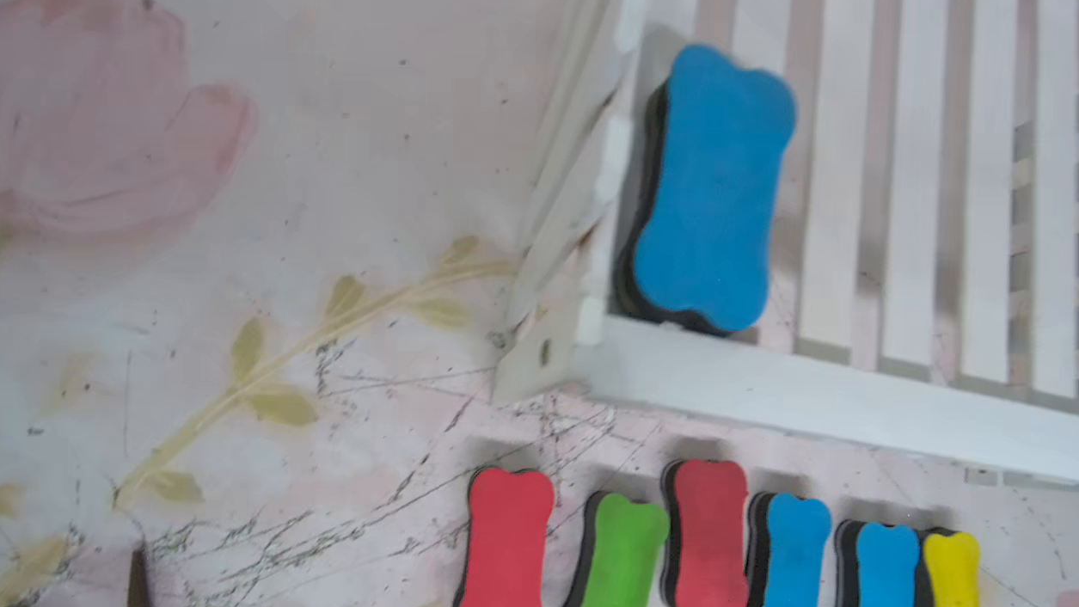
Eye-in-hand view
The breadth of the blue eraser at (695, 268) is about 0.035 m.
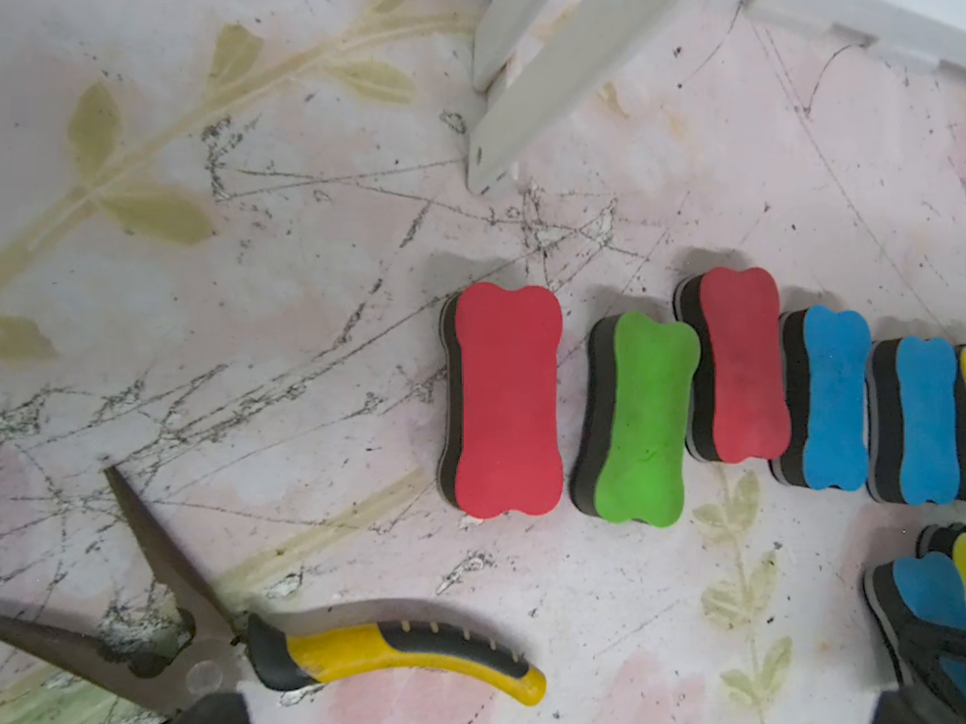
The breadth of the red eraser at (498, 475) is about 0.035 m.
